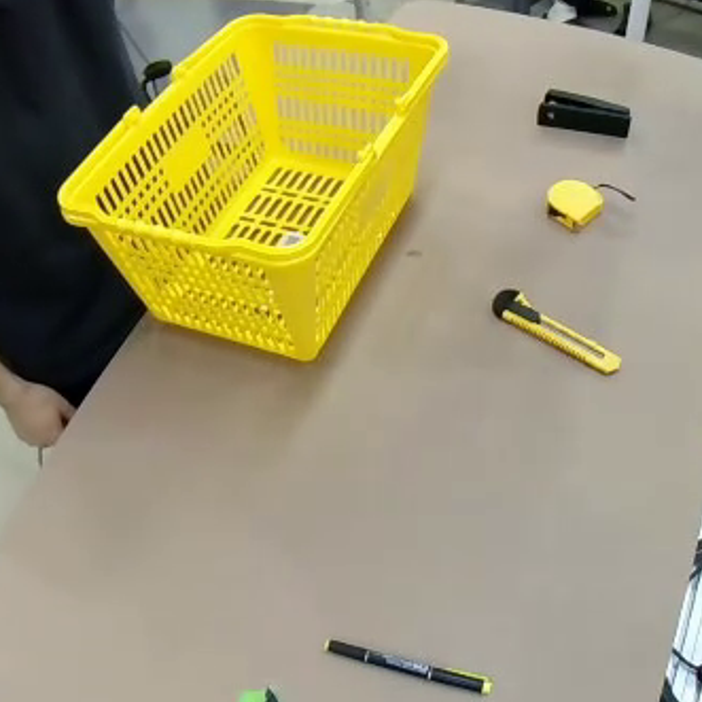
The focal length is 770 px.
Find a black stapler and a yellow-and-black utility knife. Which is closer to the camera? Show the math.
Black stapler: at (586, 113), depth ~ 90.9 cm
Yellow-and-black utility knife: at (554, 331), depth ~ 74.7 cm
Compare the depths: 74.7 < 90.9
Closer: yellow-and-black utility knife
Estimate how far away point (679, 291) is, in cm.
79.3
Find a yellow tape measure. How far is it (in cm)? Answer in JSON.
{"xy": [575, 204], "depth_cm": 82.5}
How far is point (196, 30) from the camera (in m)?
2.098
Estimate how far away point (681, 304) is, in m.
0.782
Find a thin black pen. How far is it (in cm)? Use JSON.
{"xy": [410, 669], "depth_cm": 58.5}
